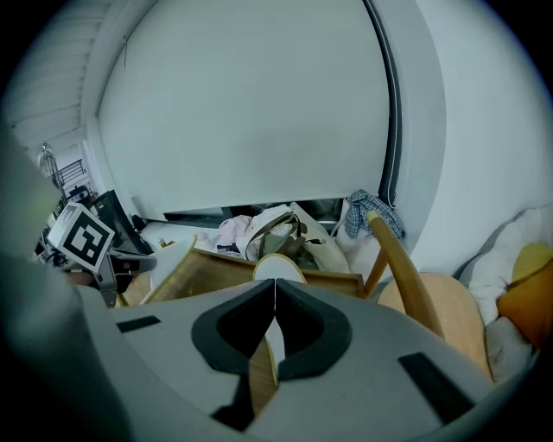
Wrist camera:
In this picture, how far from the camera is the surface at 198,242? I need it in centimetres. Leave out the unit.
73.9
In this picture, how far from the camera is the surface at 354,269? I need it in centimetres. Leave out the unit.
48.0
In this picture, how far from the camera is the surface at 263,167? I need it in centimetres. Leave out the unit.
59.4
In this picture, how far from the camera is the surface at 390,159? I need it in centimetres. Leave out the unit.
42.9
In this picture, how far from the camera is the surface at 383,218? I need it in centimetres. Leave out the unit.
18.9
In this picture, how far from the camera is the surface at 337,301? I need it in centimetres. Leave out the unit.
6.8
